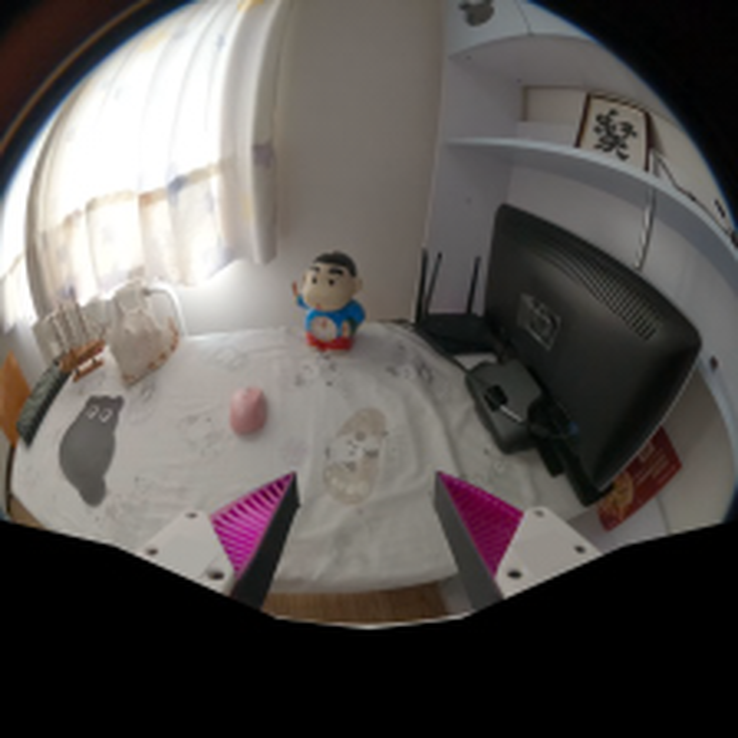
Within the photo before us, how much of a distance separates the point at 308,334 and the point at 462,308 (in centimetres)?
62.6

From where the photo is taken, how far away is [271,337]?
27.66 inches

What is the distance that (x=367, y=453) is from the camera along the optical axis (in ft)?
1.568

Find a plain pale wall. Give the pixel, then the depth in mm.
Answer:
[357,133], 634 mm

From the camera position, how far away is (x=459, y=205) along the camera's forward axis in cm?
77.8

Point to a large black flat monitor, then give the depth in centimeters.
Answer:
[601, 331], 29.0 centimeters

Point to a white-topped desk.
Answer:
(364, 462)

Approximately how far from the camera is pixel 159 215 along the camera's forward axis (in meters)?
0.556

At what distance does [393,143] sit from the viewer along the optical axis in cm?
66.6

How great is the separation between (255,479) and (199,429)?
0.159 metres

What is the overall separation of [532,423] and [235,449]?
1.736ft

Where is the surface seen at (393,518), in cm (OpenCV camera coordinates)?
(3.6, 22.6, 38.8)

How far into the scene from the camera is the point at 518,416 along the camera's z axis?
474 mm

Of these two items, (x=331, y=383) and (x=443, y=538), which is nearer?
(x=443, y=538)

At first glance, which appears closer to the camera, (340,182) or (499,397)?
(499,397)

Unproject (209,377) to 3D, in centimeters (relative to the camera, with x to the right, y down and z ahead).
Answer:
(-35.7, 2.1, 57.2)

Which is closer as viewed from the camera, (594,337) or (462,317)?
(594,337)

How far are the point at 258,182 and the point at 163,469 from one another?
69.5cm

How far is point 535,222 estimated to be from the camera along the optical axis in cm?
39.7

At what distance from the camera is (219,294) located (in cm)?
88.5
